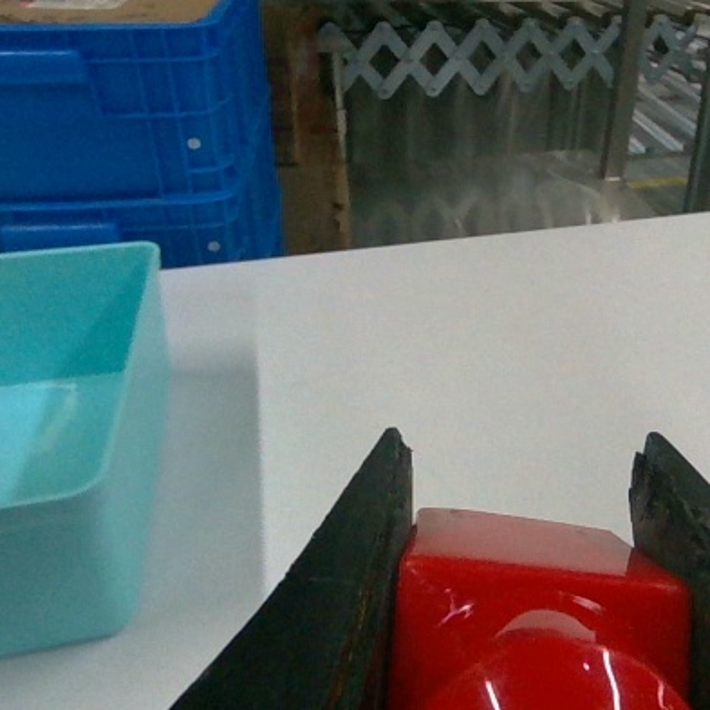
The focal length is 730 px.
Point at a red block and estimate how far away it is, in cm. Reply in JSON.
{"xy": [546, 611], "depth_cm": 7.5}
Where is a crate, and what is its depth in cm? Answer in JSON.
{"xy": [46, 347], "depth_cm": 50.0}
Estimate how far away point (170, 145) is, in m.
0.670
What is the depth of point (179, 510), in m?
0.420
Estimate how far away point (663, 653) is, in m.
0.080
